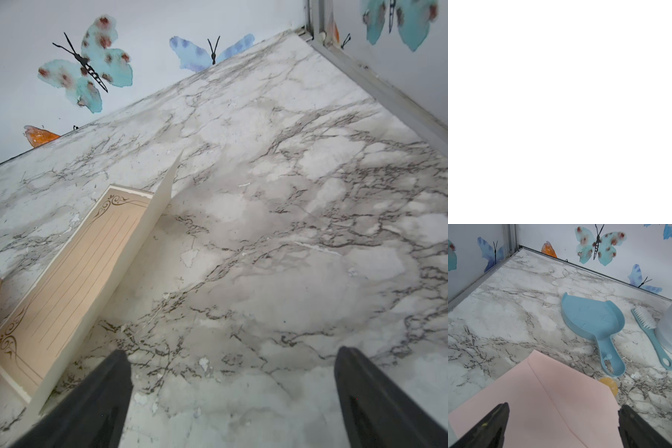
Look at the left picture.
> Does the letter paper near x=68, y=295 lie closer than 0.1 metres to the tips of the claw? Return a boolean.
False
